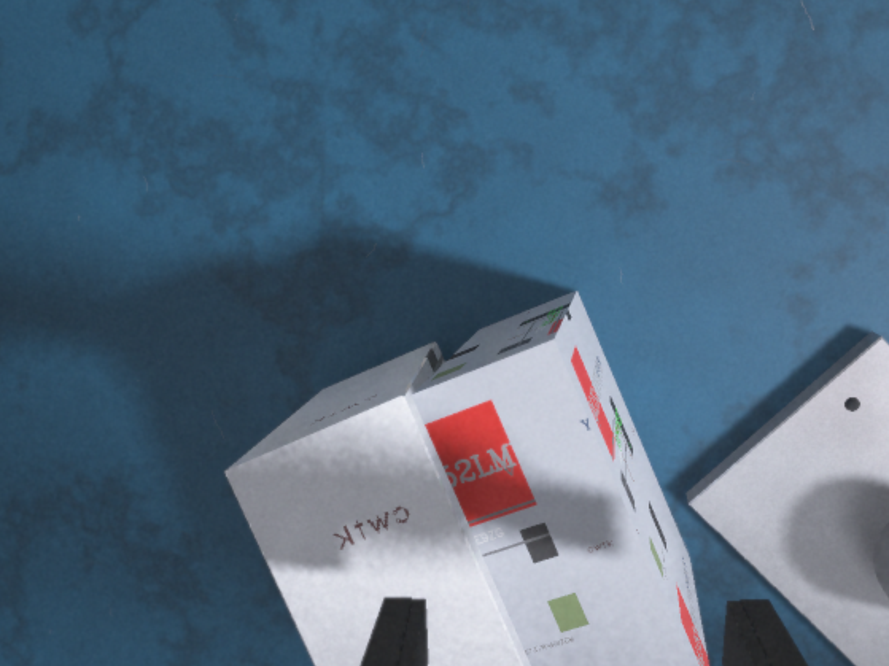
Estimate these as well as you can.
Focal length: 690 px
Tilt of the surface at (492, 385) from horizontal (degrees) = 0
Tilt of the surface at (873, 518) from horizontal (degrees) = 0
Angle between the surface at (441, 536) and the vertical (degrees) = 79
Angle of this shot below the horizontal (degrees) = 71
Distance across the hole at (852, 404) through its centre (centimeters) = 0.4
